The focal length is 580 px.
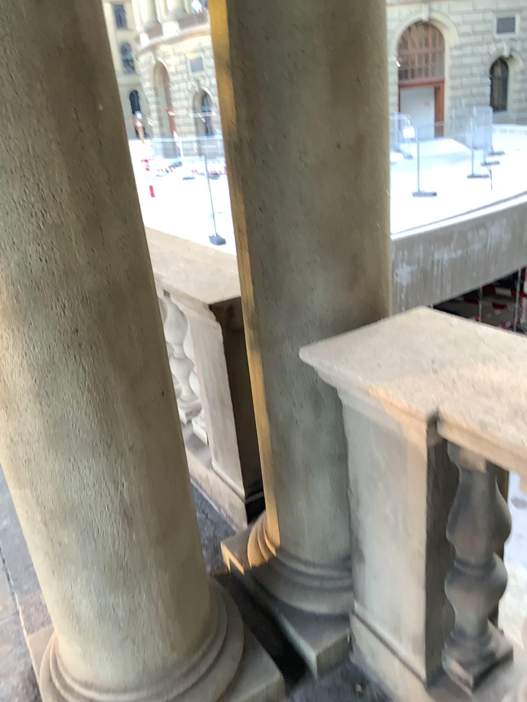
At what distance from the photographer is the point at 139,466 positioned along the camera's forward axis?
4.18ft

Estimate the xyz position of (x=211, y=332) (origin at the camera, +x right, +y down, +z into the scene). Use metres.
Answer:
(-0.18, -0.04, 2.01)

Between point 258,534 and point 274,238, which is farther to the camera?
point 258,534

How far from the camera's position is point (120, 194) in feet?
3.70

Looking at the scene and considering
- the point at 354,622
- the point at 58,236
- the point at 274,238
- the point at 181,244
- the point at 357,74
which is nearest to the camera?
the point at 58,236

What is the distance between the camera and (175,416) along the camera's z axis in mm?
1331

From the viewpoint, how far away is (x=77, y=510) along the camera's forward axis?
1.25 m

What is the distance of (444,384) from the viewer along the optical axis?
43.3 inches

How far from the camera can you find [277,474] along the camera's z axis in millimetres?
1761

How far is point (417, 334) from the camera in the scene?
4.33 feet

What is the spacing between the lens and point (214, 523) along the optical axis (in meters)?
2.28

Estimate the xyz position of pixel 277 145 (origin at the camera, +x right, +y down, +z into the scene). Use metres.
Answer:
(0.03, -0.44, 1.31)

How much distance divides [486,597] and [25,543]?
3.51 feet

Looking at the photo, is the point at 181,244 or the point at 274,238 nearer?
the point at 274,238

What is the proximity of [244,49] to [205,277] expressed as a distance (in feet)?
2.81

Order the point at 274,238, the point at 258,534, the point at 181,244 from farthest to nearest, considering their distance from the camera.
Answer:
the point at 181,244 → the point at 258,534 → the point at 274,238

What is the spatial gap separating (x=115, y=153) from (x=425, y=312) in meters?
0.80

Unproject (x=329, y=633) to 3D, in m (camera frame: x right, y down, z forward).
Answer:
(0.19, 0.83, 1.66)

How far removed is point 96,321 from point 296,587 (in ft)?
3.57

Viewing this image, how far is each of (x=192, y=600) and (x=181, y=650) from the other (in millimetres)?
123

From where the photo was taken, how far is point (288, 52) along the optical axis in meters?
1.23

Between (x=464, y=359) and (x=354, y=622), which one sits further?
(x=354, y=622)

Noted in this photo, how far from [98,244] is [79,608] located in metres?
0.86
